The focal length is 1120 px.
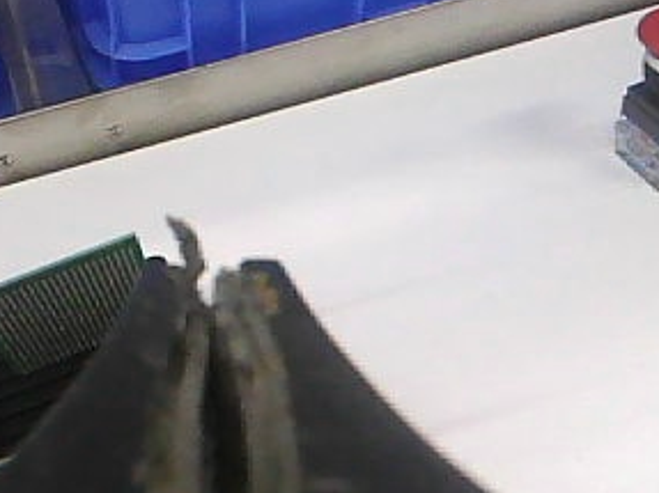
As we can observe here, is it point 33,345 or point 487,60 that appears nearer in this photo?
point 33,345

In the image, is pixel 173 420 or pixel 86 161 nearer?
pixel 173 420

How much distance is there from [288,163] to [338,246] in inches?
2.48

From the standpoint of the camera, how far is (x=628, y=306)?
48.4cm

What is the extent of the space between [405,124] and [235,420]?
477 millimetres

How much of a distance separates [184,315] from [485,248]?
1.337ft

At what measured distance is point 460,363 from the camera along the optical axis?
46.5 centimetres

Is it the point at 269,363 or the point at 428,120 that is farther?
the point at 428,120

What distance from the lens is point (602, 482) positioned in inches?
16.76

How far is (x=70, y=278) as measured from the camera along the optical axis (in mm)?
376

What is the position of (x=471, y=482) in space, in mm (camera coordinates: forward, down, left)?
(82, 16, -9)

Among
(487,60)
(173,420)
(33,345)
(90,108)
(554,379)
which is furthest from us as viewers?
(487,60)

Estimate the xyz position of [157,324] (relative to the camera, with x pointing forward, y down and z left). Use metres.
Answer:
(0.107, 0.007, 0.016)

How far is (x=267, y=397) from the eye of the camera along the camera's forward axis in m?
0.096

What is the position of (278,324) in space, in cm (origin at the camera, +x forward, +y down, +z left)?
(10.7, 0.7, 0.5)

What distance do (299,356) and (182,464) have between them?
15 mm

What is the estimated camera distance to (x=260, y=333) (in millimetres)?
106

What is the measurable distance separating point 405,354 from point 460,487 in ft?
1.276

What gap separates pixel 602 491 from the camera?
423 mm

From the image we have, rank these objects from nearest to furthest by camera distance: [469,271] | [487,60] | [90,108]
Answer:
[469,271]
[90,108]
[487,60]

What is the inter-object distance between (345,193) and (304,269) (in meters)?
0.053

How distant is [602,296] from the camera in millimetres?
487

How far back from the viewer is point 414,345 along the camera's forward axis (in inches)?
18.60
